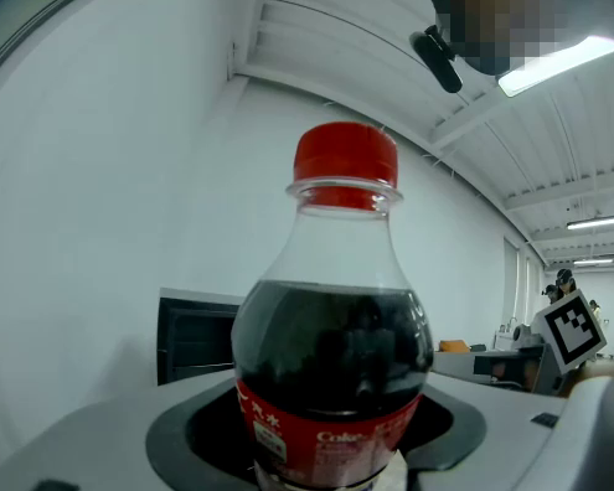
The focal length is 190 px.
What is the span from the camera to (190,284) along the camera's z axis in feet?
3.256

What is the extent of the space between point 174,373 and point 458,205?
272.0 cm

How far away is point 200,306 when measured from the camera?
382 millimetres

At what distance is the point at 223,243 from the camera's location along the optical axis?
1.110 meters

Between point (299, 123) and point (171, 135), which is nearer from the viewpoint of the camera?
point (171, 135)

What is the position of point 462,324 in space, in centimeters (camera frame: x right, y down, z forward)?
(173.4, 82.8, 157.8)

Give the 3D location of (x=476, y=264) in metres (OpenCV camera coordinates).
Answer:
(2.086, 0.168, 1.797)

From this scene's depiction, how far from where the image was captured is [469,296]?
65.92 inches

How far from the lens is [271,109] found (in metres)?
1.403

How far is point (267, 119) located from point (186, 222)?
1.000 meters

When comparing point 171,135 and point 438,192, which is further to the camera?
point 438,192

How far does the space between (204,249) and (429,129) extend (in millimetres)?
2414

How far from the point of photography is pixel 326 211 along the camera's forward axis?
7.2 centimetres

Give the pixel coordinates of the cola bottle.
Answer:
(335, 365)

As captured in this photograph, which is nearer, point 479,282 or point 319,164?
point 319,164

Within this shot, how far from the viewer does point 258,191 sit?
49.02 inches

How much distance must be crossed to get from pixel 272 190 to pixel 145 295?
997mm

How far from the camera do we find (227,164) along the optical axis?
3.963ft
